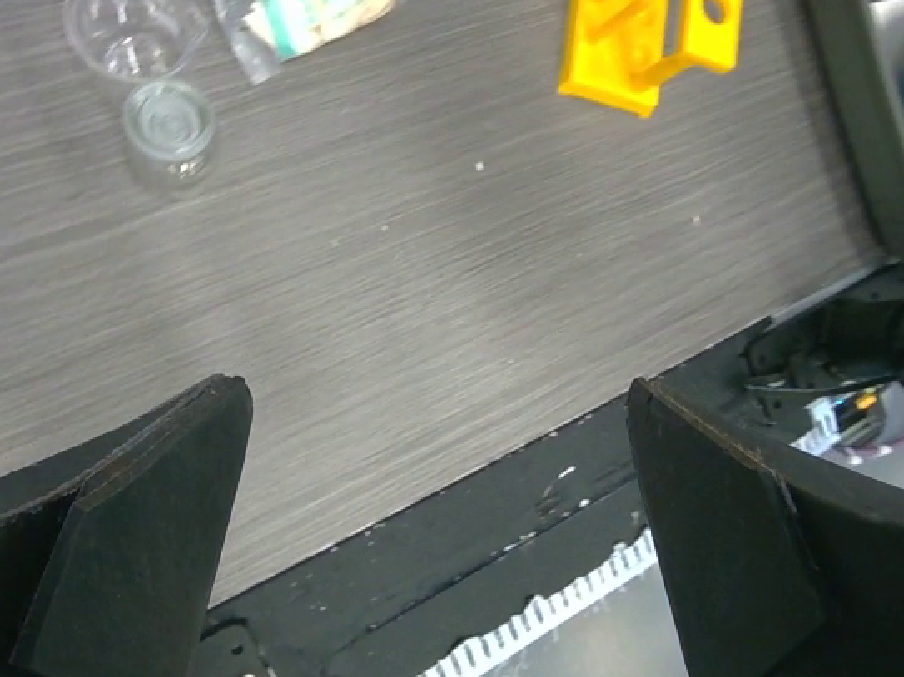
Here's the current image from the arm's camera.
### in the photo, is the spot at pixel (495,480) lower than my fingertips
yes

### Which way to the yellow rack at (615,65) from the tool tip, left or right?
right

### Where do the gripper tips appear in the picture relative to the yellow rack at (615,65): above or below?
below

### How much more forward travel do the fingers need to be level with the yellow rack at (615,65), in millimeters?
356

